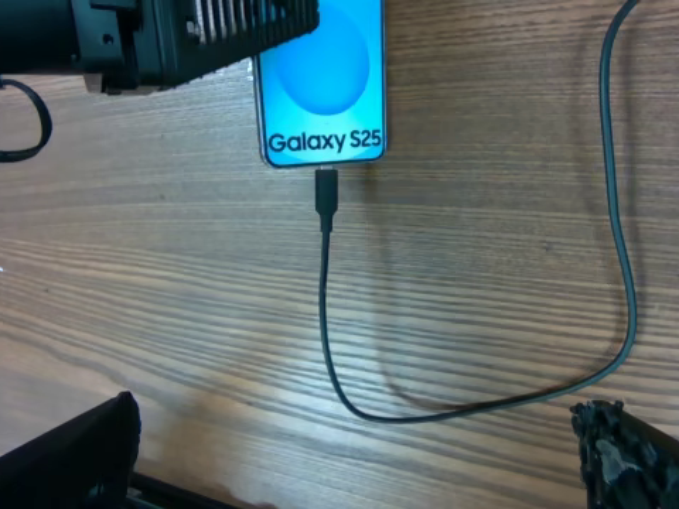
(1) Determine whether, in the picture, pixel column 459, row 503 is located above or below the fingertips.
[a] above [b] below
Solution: b
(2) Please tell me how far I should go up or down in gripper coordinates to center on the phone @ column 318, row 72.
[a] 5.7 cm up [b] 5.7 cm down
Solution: a
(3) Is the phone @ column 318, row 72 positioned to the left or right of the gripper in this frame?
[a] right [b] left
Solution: b
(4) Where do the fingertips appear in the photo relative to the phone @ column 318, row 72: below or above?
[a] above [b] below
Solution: b
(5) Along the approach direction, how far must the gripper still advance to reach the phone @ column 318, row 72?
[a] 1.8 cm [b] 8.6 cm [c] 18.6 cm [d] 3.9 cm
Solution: c
